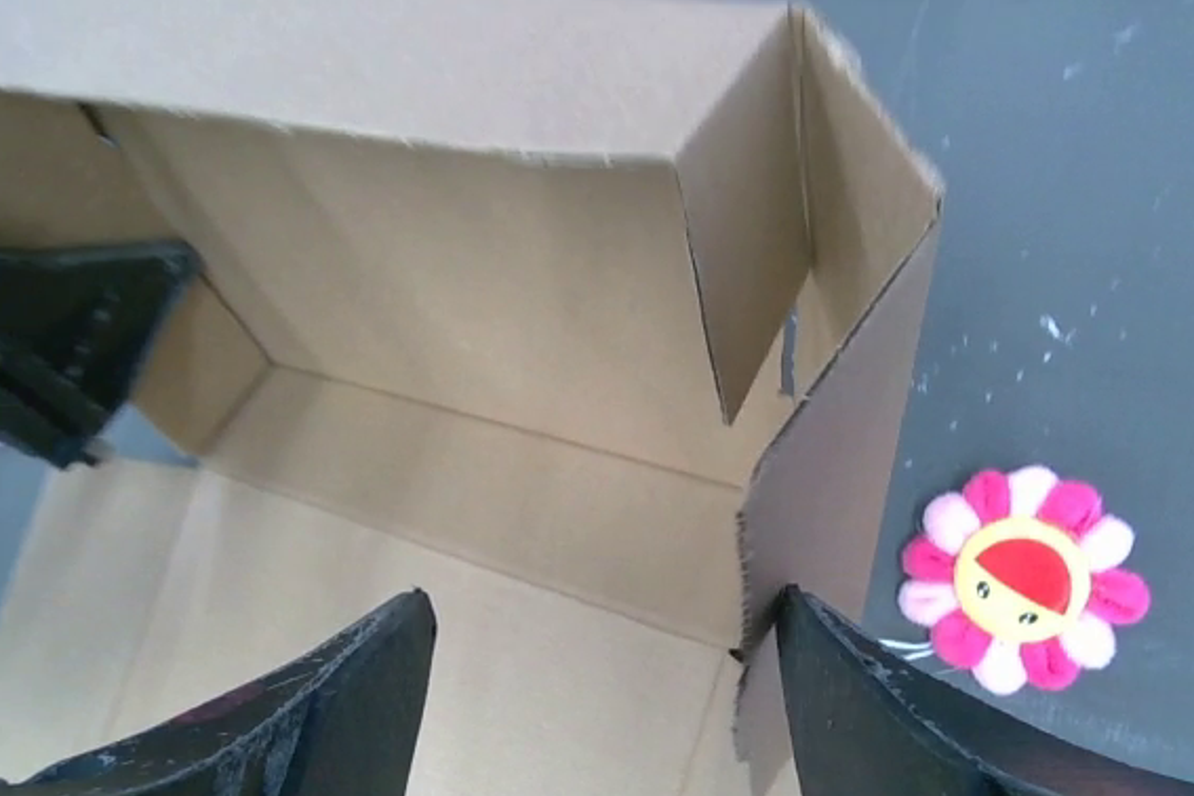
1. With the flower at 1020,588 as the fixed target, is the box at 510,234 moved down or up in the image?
down
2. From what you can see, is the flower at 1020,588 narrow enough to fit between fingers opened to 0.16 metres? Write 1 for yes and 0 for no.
1
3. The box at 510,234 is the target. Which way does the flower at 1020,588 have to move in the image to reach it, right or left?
left
